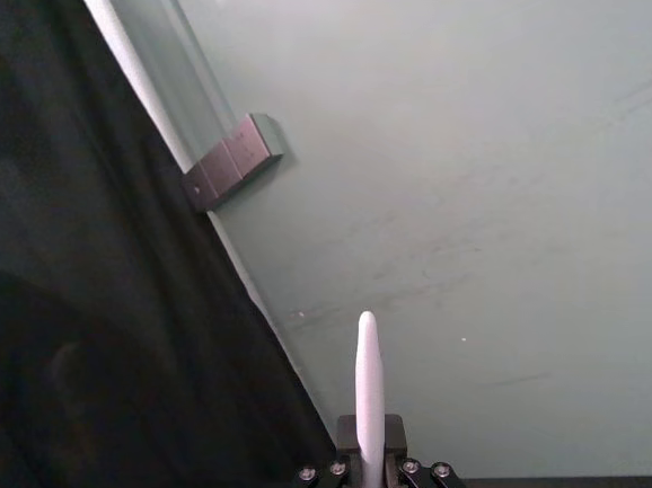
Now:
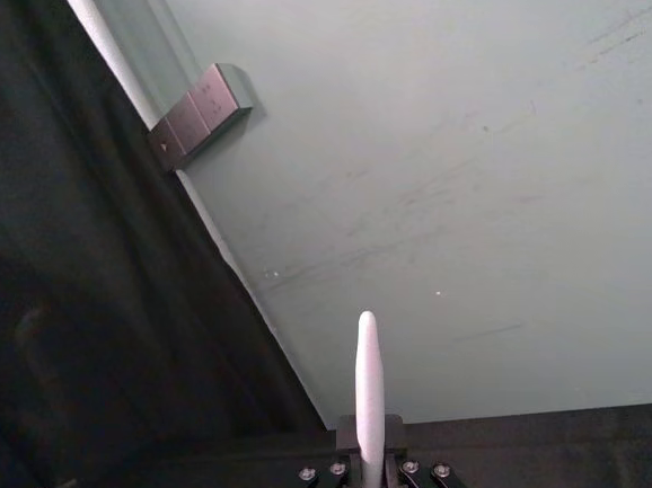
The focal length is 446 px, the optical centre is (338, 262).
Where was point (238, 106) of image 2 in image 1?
[270, 153]
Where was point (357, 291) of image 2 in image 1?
[381, 334]
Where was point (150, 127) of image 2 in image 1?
[185, 172]
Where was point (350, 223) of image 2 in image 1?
[376, 267]
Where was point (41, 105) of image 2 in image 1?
[85, 151]
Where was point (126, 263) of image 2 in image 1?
[157, 301]
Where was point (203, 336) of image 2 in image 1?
[228, 374]
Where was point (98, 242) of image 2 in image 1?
[131, 281]
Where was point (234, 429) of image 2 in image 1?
[255, 470]
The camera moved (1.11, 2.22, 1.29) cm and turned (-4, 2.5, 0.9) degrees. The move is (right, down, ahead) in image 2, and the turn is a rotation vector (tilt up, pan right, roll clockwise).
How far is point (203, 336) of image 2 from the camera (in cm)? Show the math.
Same point in image 1: (228, 374)
Lens distortion: small
Without the rotation = (228, 374) rotated by (4, -2.5, -0.9) degrees = (210, 344)
Shift in y = 344 - 336 = 8 px, too small to triangulate
Depth ~ 94.2 cm
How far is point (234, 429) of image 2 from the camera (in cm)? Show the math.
Same point in image 1: (255, 470)
Lens distortion: small
Without the rotation = (255, 470) rotated by (4, -2.5, -0.9) degrees = (240, 436)
Shift in y = 436 - 429 = 7 px, too small to triangulate
Depth ~ 95.4 cm
